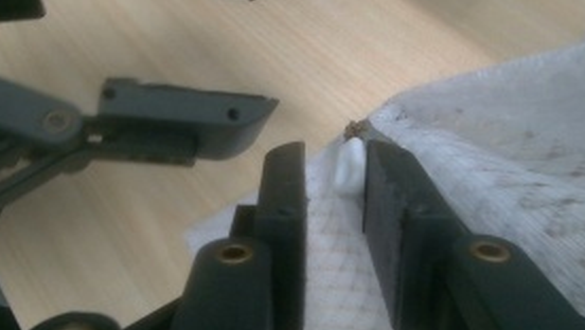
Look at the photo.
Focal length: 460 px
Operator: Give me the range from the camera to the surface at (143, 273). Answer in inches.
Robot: 6.4
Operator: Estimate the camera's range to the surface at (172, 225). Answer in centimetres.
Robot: 16.5
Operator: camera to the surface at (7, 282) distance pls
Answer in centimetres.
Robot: 17.5
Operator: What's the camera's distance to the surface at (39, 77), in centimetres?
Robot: 20.2
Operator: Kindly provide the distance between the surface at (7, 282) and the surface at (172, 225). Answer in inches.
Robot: 2.7
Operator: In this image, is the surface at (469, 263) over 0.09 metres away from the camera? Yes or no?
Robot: No.
